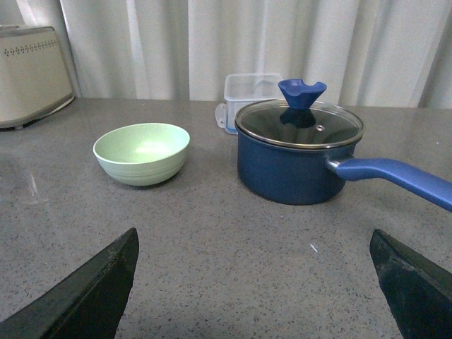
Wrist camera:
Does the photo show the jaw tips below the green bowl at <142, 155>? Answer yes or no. Yes.
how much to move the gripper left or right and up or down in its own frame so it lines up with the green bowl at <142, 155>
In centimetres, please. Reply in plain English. To line the gripper up with the green bowl at <142, 155> in its own frame, it should move 14.4 cm to the left and 13.2 cm down.
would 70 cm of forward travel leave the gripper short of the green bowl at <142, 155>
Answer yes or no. No
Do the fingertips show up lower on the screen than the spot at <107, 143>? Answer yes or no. Yes.
